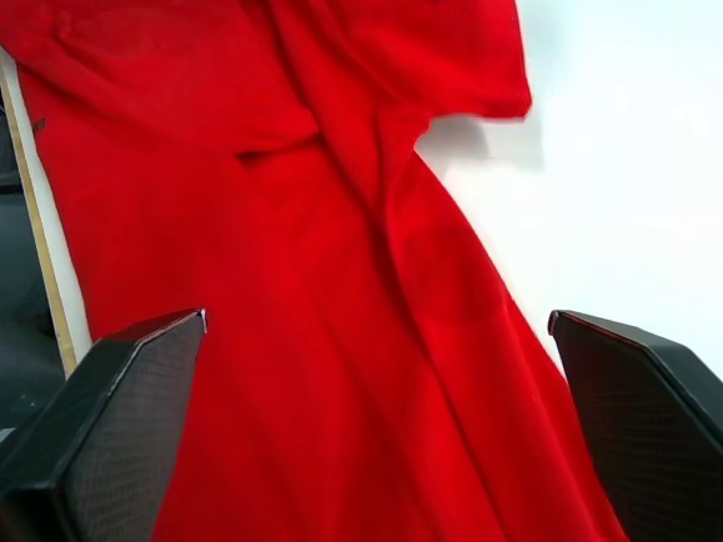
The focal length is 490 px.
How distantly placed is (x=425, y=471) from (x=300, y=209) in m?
0.119

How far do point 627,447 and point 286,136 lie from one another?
0.638 feet

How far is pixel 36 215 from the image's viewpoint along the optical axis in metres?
0.186

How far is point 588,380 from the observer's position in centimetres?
8.9

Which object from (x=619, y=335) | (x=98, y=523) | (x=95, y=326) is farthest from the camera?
(x=95, y=326)

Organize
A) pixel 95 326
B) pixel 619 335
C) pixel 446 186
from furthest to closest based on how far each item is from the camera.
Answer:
pixel 446 186 > pixel 95 326 > pixel 619 335

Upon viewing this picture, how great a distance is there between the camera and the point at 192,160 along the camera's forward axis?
21.5cm

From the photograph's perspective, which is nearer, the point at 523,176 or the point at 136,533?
the point at 136,533

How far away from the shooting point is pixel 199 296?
0.182 m

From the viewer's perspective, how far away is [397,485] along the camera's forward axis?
0.511ft

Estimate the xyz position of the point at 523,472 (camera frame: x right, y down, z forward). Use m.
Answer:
(0.053, 0.066, 0.159)

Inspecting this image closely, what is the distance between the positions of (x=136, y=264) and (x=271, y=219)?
5.6cm

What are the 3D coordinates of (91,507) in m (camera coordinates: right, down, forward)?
(-0.033, 0.029, 0.057)

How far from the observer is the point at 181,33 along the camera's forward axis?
0.863 feet

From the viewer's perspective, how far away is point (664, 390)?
6.7 cm

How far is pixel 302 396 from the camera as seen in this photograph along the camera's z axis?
168mm

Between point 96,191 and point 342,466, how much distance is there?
14.7cm

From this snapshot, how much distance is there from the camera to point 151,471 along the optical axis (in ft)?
0.243

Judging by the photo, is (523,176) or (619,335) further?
(523,176)

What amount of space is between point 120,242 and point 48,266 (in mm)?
26

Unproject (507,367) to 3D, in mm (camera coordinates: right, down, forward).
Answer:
(52, 35, 175)

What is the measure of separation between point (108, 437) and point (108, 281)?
0.438 ft

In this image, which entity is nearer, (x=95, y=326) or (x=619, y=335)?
(x=619, y=335)
